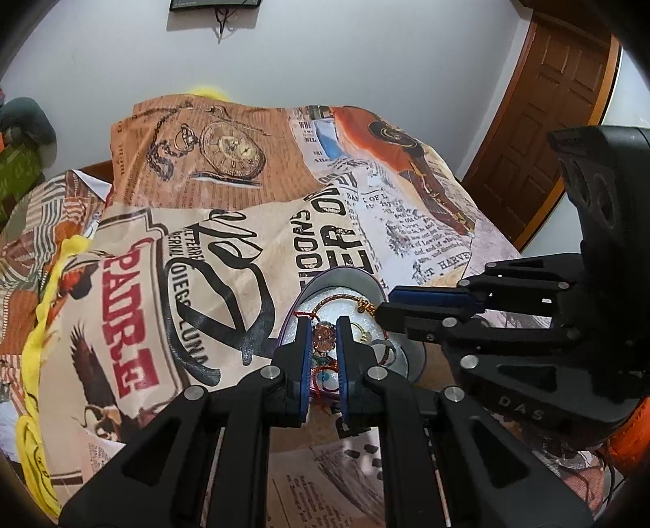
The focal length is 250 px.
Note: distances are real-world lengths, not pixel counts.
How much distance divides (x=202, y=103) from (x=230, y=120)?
0.267ft

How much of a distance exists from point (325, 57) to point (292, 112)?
2.303ft

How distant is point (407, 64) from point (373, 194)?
138.9 centimetres

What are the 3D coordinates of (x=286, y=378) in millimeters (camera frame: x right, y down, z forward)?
(-13, 40, 78)

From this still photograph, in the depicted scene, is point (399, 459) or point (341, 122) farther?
point (341, 122)

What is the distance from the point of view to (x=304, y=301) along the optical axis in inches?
6.67

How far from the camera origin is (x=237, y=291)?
0.175 metres

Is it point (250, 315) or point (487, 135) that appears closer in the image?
point (250, 315)

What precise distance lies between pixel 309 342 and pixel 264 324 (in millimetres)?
86

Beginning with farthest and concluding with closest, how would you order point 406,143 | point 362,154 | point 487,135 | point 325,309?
1. point 487,135
2. point 406,143
3. point 362,154
4. point 325,309

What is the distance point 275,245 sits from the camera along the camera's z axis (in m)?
0.214

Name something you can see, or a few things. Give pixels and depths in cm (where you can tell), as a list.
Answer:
- red thread bracelet [316, 384]
- gold clasp [364, 305]: 17.8 cm
- brown panelled door [565, 94]
- round rose-coloured sparkly pendant [324, 334]: 13.0 cm

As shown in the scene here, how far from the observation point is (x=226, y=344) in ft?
0.514

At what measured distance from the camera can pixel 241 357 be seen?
6.18 inches

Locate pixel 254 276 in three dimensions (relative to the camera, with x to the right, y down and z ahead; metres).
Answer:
(-0.055, 0.011, 0.187)

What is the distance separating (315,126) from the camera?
0.595 meters

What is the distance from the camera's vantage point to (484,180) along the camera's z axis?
1713mm

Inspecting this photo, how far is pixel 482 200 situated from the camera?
176.9cm
